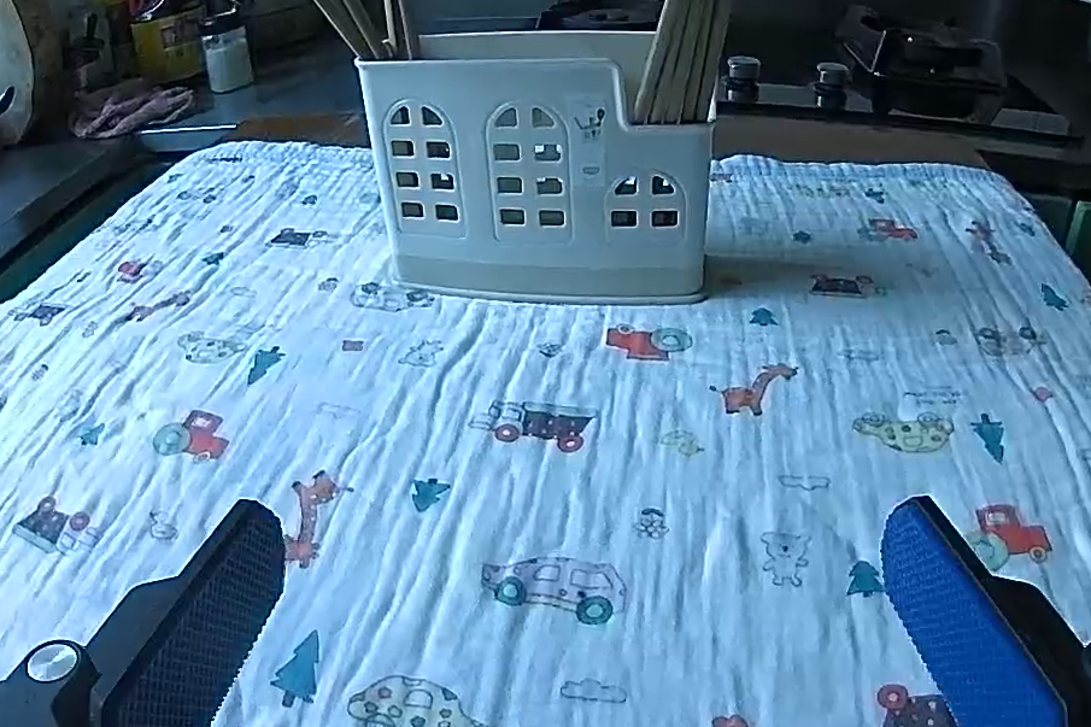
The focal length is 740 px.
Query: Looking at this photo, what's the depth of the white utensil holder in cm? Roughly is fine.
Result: Around 39cm
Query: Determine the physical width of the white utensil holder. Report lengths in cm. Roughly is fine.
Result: Around 18cm
